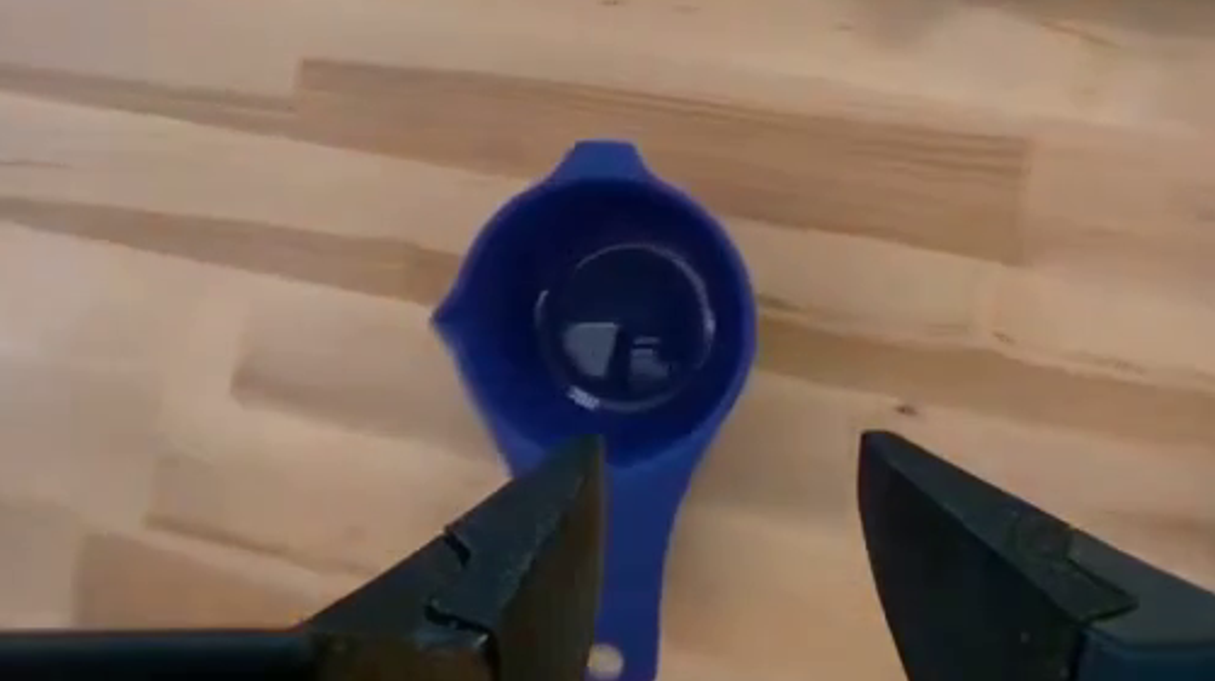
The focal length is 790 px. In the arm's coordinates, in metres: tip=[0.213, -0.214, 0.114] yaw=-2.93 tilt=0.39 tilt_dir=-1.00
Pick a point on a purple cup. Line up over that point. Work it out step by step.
Purple cup: pixel (609, 347)
Where the gripper would land: (764, 394)
Error right in the picture ≈ -0.046 m
Error up in the picture ≈ 0.014 m
Picture right, in the arm's axes = (cos(yaw), sin(yaw)) = (cos(-2.93), sin(-2.93)) = (-0.978, -0.210)
Picture up, in the arm's axes = (-sin(yaw), cos(yaw)) = (0.210, -0.978)
Move = error right × picture right + error up × picture up = -0.046 × (-0.978, -0.210) + 0.014 × (0.210, -0.978) = (0.048, -0.004) m
Goal = tip + move = (0.213, -0.214) + (0.048, -0.004) = (0.261, -0.218) m
Distance to move = √(0.048² + (-0.004)²) = 0.048 m
Lined up to begin with (within 0.02 m)? 0.048 ≥ 0.02, so no
